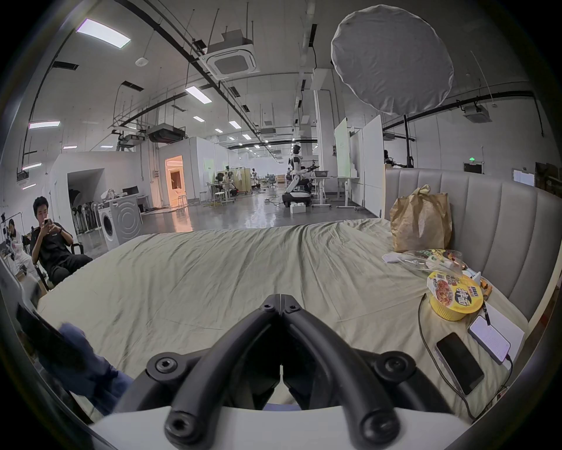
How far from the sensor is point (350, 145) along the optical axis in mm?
3684

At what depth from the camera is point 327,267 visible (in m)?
0.555

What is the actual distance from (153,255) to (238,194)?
6.525 m

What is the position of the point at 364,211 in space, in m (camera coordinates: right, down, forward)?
(1.801, -0.307, 3.309)

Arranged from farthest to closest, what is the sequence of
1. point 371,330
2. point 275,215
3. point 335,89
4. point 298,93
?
point 298,93, point 335,89, point 275,215, point 371,330

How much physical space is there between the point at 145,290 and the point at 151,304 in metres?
0.099

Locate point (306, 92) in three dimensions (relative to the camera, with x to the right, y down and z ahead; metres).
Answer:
(1.020, -5.279, 5.223)

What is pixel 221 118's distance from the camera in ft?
20.304

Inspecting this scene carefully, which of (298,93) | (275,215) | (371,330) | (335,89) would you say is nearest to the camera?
(371,330)

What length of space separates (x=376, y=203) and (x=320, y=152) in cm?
354.2

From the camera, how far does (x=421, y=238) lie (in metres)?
0.486

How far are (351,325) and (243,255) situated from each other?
0.505m

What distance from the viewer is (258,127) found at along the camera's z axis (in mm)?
6987

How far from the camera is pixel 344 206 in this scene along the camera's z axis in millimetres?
3711

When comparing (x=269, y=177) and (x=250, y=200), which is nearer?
(x=250, y=200)

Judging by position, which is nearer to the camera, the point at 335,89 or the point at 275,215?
the point at 275,215

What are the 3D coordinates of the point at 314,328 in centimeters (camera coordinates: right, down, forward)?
(1.6, 4.9, 6.9)

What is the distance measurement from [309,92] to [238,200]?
5186mm

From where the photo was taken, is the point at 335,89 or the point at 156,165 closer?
the point at 335,89

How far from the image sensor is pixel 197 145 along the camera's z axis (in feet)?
19.454

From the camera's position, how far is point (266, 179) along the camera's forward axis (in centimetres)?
684.5

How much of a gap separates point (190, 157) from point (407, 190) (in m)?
7.484

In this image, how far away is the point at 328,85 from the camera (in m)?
4.602
